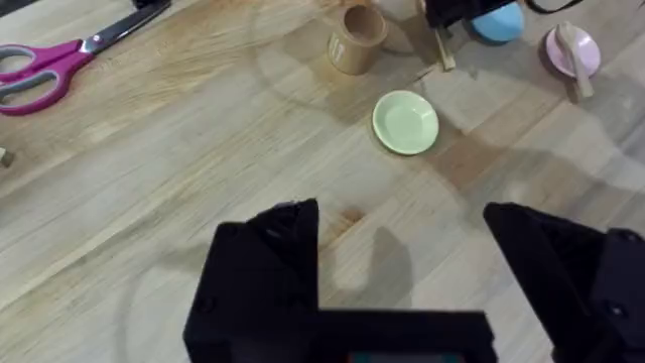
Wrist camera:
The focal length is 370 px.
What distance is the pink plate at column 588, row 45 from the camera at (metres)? Approximately 0.498 metres.
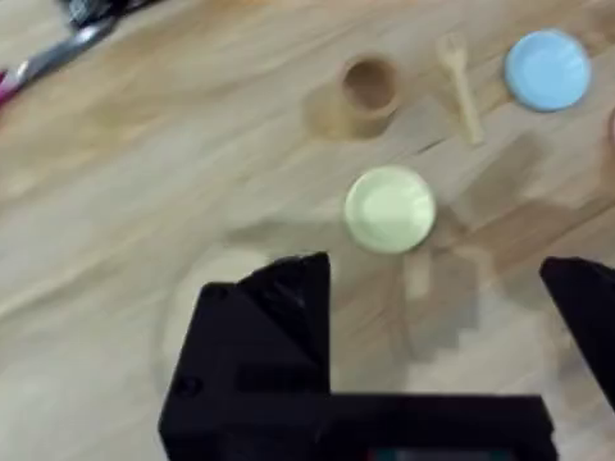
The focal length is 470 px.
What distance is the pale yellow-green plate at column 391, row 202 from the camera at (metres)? Approximately 0.427 metres.
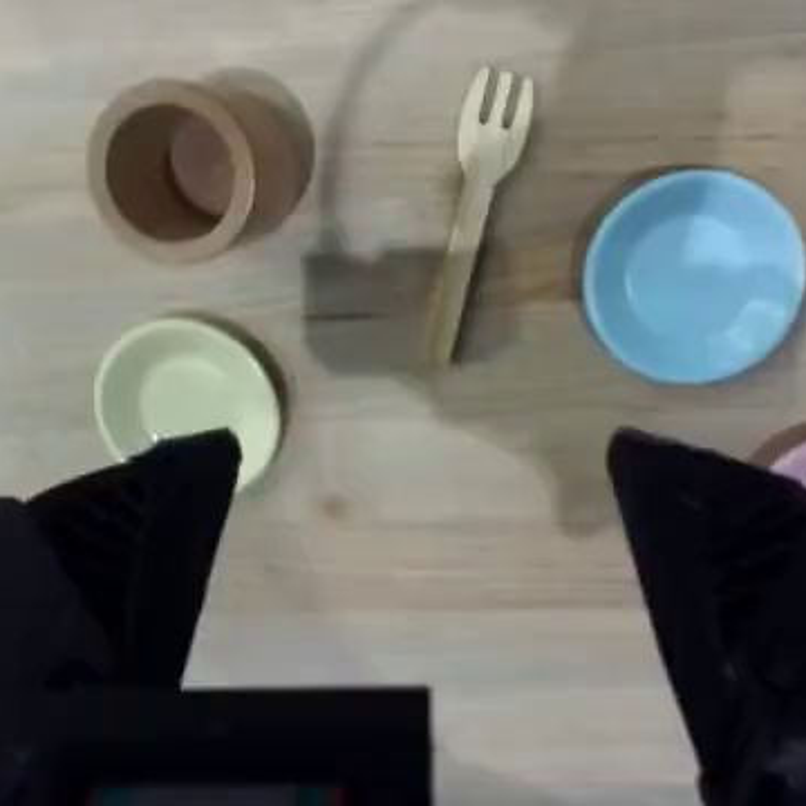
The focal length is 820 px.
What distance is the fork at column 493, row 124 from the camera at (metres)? Approximately 0.298 metres.
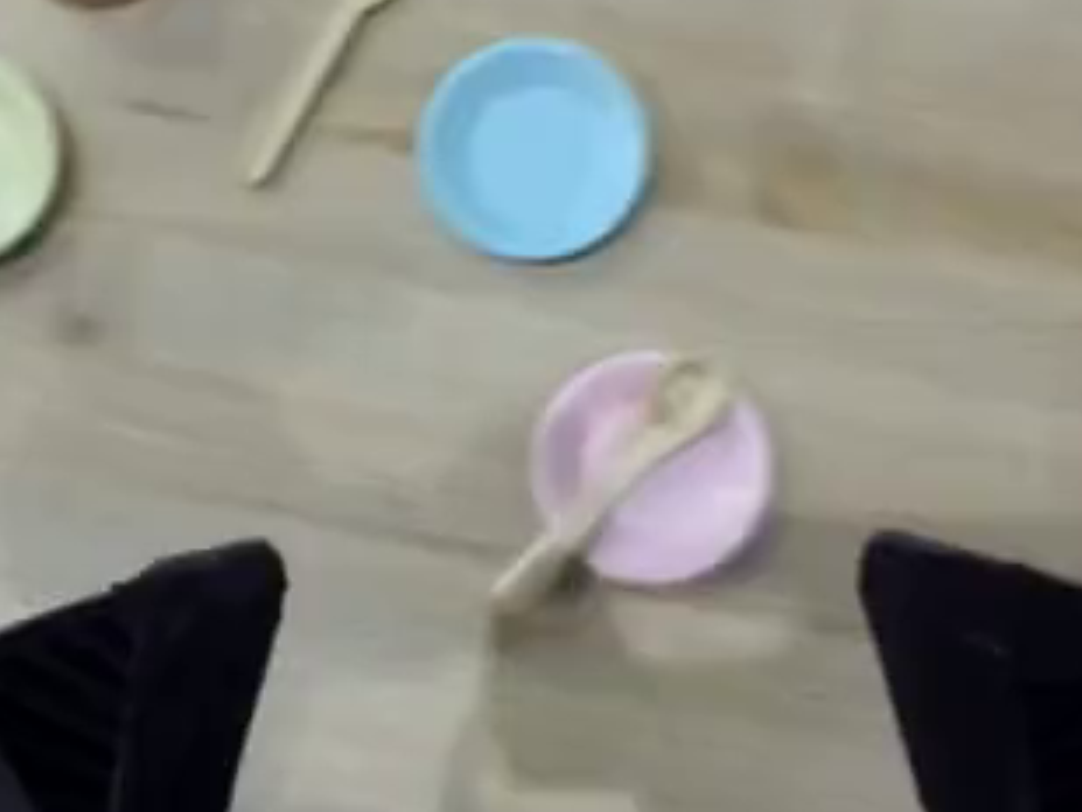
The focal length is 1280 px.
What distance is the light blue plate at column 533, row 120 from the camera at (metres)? Approximately 0.447 metres.
